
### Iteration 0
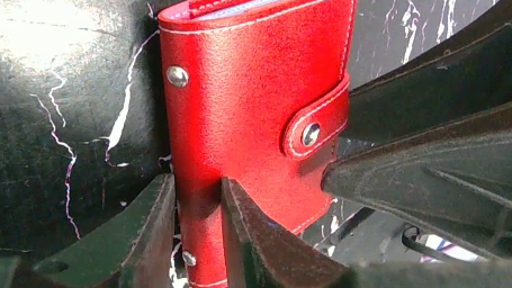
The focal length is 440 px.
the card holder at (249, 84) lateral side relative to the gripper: Right.

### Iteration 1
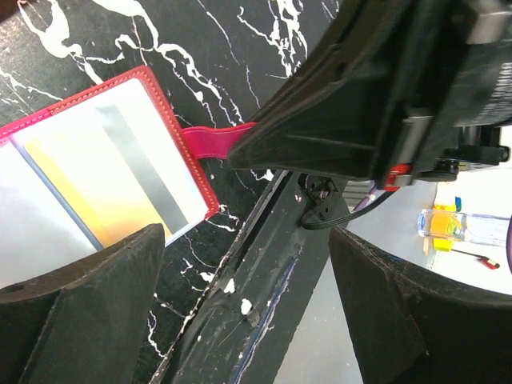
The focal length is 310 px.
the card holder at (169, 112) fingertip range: 9.0 centimetres.
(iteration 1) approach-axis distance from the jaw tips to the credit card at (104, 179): 3.4 centimetres.

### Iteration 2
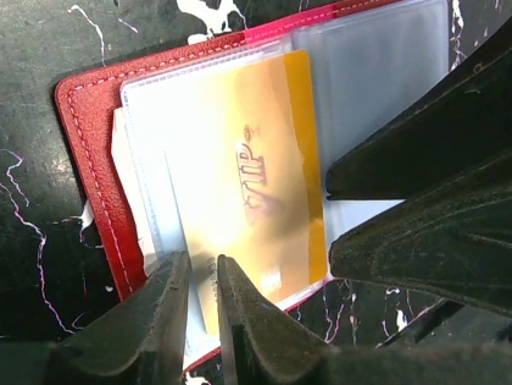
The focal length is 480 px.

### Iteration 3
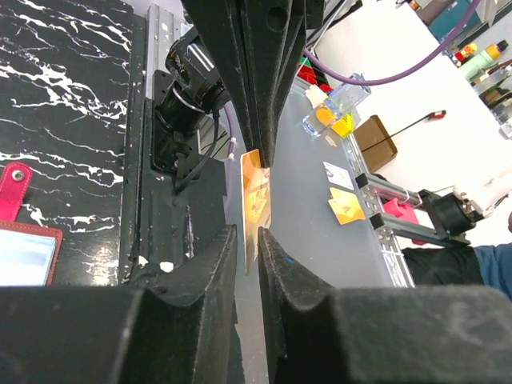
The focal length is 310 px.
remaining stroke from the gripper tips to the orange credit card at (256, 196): 2.0 centimetres.
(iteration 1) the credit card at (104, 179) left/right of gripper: Left.
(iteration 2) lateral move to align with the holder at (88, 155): Left by 3.0 centimetres.
